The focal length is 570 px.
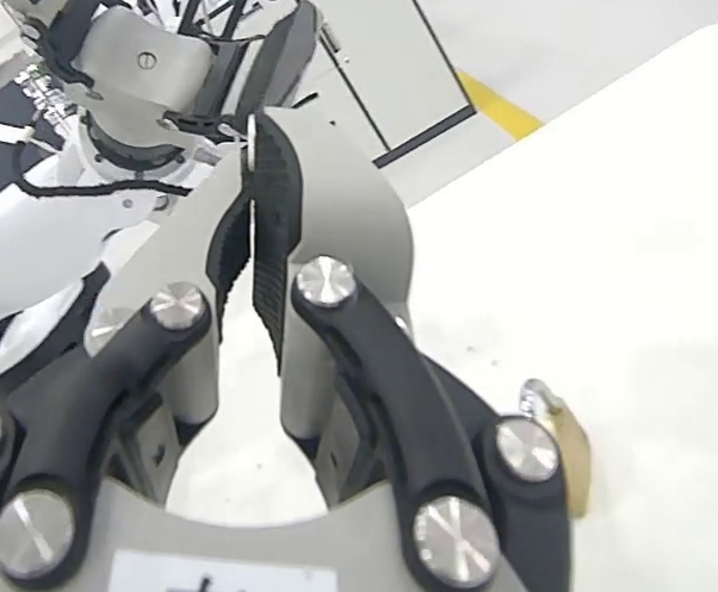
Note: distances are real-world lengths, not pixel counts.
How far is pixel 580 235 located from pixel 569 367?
0.376ft

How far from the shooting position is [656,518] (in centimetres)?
30.4

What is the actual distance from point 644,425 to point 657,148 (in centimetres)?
23.6

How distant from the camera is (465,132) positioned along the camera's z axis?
2253 millimetres

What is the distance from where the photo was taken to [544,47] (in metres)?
2.42

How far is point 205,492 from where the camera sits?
1.535 feet

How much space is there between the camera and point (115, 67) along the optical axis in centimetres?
22.8

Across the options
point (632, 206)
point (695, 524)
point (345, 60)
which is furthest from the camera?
point (345, 60)

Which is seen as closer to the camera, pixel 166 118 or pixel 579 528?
pixel 166 118

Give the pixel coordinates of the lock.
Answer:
(577,467)

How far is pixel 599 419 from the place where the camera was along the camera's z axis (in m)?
0.35

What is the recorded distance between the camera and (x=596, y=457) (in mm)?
337

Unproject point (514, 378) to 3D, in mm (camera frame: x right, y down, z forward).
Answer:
(97, 46, 397)

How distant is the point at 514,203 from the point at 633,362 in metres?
0.19

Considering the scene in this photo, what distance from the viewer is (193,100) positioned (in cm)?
23.4

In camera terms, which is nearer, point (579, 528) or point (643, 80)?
point (579, 528)

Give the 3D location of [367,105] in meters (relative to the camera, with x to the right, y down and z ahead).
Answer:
(0.084, -0.768, 2.266)

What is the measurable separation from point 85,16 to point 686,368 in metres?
0.35
